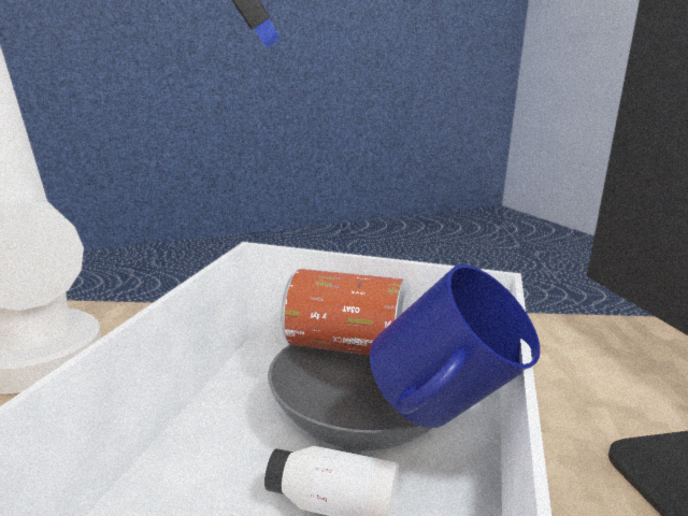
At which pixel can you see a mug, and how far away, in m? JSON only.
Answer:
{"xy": [447, 338], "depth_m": 0.363}

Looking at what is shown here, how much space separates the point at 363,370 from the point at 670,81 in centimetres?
38.8

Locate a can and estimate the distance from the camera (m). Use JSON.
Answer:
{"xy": [340, 309], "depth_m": 0.479}

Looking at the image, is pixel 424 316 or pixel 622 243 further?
pixel 622 243

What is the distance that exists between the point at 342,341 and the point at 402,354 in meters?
0.10

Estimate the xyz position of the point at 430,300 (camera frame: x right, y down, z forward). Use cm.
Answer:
(6.1, 3.0, 38.2)

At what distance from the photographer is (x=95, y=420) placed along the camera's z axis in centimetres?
38.6

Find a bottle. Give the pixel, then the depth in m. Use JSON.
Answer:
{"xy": [333, 482], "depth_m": 0.374}

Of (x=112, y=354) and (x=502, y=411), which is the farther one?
(x=502, y=411)

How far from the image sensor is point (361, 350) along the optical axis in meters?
0.49

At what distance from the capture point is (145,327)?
43.3cm

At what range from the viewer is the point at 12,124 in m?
0.49

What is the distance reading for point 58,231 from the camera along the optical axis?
1.686 feet

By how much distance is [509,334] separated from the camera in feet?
1.38

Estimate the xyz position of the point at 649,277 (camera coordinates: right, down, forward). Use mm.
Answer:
(289, 19, 514)

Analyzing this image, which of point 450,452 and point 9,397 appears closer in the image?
point 450,452

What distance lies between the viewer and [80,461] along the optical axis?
0.38 m

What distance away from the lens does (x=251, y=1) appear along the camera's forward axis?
58.8 cm

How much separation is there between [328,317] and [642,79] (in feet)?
1.22

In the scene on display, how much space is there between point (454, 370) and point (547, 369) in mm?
314
